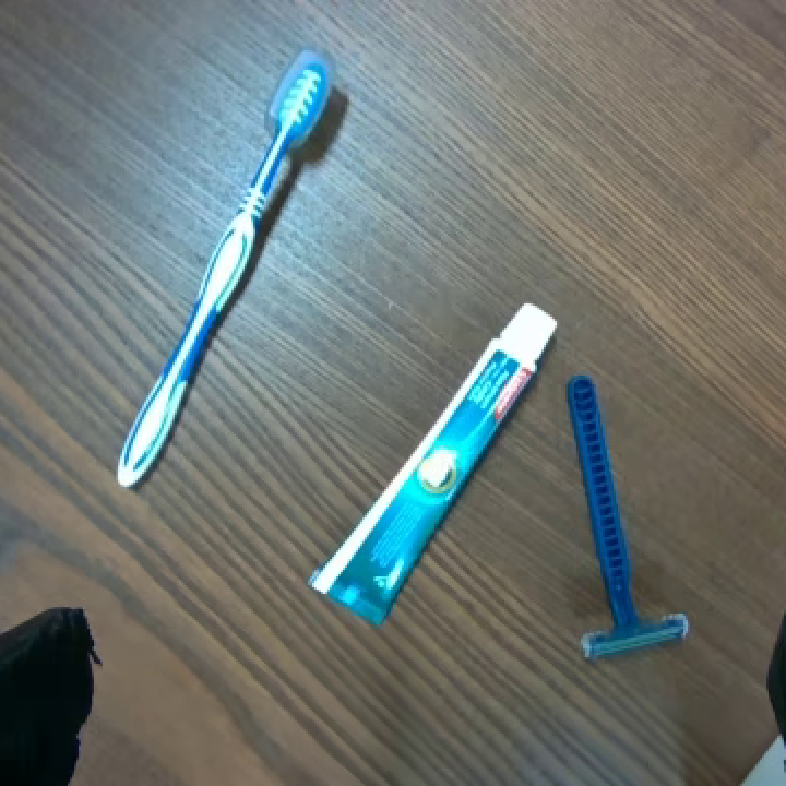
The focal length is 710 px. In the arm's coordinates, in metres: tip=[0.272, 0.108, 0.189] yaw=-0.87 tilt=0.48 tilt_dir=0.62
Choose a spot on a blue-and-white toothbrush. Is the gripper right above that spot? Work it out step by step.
Blue-and-white toothbrush: at (306, 86)
Going straight down, the gripper lands at: (415, 490)
Offset right in the picture: about -0.043 m
Offset up in the picture: about 0.158 m
Picture right, in the arm's axes = (cos(yaw), sin(yaw)) = (cos(-0.87), sin(-0.87)) = (0.645, -0.764)
Picture up, in the arm's axes = (-sin(yaw), cos(yaw)) = (0.764, 0.645)
Move = offset right * picture right + offset up * picture up = -0.043 * (0.645, -0.764) + 0.158 * (0.764, 0.645) = (0.093, 0.135) m
New position = tip + move = (0.272, 0.108) + (0.093, 0.135) = (0.365, 0.243) m
Distance to move = sqrt(0.093^2 + 0.135^2) = 0.164 m
Lined up (within 0.02 m)? 0.164 >= 0.02, so no
